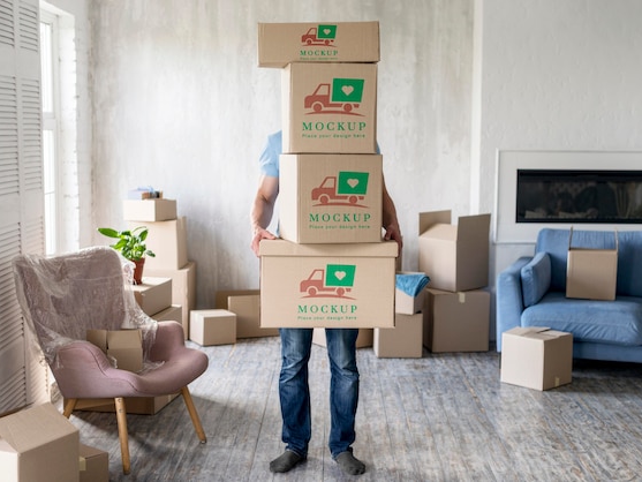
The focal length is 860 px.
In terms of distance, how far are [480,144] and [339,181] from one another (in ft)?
9.14

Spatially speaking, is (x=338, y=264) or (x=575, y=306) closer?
(x=338, y=264)

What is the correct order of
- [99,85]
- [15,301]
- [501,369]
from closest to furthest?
[15,301] → [501,369] → [99,85]

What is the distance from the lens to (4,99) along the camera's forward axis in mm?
3817

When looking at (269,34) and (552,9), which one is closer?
(269,34)

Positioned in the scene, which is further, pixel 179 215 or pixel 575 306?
pixel 179 215

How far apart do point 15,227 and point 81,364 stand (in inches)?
33.8

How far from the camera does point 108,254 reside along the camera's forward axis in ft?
13.4

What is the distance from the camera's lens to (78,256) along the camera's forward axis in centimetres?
398

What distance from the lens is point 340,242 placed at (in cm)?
307

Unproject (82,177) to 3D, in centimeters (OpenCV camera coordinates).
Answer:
(-160, -43, 580)

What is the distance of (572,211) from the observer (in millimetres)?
5643

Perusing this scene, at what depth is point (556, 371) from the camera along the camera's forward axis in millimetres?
4648

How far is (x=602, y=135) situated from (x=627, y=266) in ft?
2.92

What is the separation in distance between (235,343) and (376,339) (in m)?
0.97

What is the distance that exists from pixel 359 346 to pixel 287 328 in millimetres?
2310

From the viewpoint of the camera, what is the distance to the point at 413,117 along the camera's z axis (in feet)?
19.7

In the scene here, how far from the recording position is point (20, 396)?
399cm

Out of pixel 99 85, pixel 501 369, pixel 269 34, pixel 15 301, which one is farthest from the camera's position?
pixel 99 85

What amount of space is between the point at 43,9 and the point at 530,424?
12.1ft

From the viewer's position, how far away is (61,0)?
5259 millimetres

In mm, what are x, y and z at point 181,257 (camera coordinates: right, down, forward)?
(-943, 113, 5833)

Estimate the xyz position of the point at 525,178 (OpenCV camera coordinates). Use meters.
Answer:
(1.34, -0.41, 5.63)
